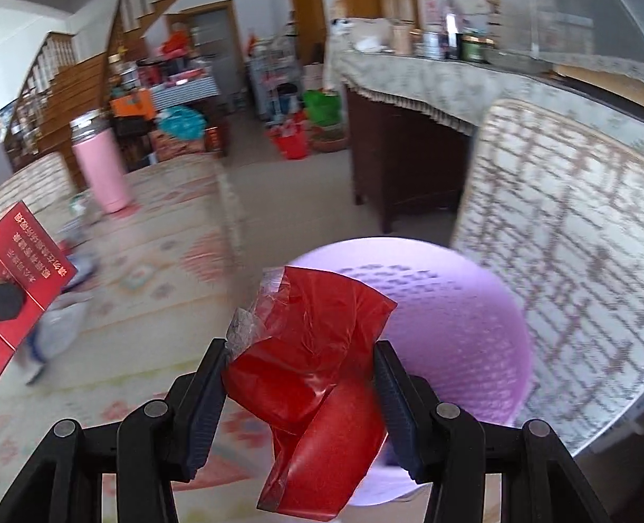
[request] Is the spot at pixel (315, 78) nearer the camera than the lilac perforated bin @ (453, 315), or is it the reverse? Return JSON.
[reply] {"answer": "lilac perforated bin @ (453, 315)"}
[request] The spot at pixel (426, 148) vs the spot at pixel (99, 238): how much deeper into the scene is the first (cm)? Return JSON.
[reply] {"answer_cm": 99.9}
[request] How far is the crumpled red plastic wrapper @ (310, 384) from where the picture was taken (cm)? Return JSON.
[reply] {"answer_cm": 10.3}
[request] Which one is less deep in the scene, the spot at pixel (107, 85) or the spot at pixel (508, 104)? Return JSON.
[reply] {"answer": "spot at pixel (508, 104)"}
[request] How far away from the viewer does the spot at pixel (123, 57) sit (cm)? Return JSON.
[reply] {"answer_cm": 216.9}
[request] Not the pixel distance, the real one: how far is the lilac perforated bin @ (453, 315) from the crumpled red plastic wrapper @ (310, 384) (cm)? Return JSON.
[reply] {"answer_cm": 23.3}
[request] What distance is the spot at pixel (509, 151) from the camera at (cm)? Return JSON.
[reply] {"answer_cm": 38.3}
